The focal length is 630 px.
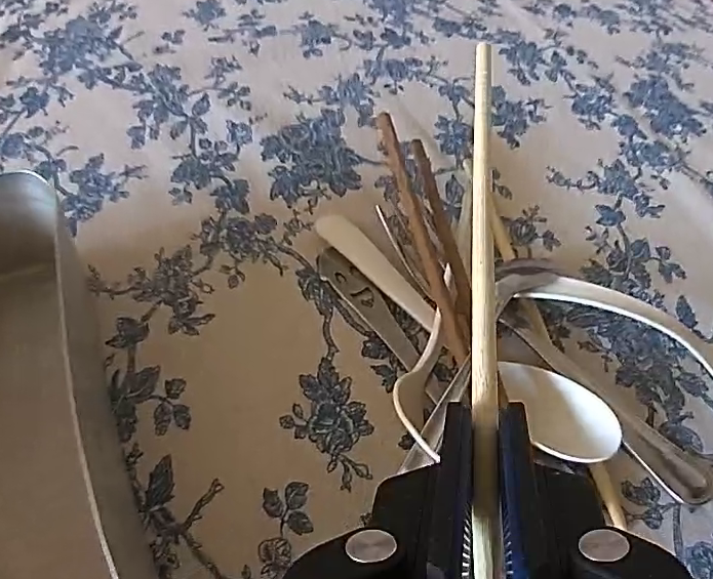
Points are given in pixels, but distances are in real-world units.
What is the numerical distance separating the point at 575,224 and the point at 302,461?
17.3 centimetres

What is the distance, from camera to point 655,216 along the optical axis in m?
0.299

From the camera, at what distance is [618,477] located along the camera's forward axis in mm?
213

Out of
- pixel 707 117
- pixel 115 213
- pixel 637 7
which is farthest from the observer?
pixel 637 7

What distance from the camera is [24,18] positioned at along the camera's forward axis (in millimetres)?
400

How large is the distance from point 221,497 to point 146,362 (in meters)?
0.063

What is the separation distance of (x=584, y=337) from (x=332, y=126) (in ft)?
0.559

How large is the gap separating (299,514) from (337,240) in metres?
0.121

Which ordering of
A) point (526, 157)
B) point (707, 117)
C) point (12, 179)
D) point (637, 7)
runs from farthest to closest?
point (637, 7)
point (707, 117)
point (526, 157)
point (12, 179)

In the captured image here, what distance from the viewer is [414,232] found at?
0.281 m

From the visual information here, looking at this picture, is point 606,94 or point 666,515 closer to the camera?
point 666,515

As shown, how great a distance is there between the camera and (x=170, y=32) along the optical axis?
1.266 ft

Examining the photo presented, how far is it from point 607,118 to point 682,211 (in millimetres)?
82

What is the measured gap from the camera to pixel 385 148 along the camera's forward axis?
0.316 metres

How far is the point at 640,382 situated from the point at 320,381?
5.09 inches

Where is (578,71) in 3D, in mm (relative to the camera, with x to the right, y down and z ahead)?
(143, -146, 381)

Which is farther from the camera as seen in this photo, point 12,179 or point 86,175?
point 86,175

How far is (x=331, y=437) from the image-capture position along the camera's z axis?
0.731 ft

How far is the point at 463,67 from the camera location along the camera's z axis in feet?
1.224

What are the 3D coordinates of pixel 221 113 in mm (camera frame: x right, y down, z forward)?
(-77, -94, 332)

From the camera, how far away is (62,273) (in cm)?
19.7

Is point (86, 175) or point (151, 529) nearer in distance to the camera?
point (151, 529)

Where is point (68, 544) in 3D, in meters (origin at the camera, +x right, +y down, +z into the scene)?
(-0.104, 0.087, 0.192)
